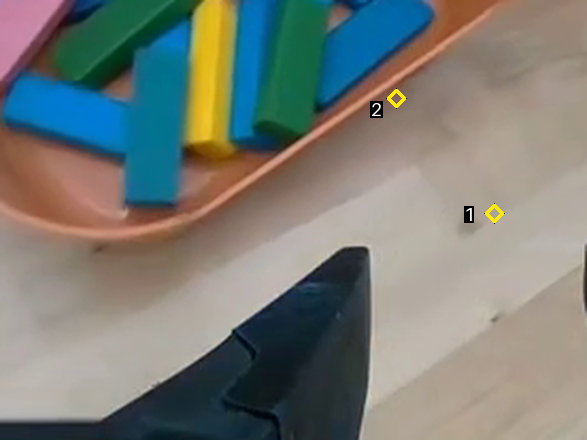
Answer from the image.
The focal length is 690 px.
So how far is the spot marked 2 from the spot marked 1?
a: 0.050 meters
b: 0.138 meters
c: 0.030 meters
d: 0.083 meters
d

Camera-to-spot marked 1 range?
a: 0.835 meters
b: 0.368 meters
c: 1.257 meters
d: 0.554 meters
b

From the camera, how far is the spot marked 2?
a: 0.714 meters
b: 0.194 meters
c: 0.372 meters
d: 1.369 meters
c

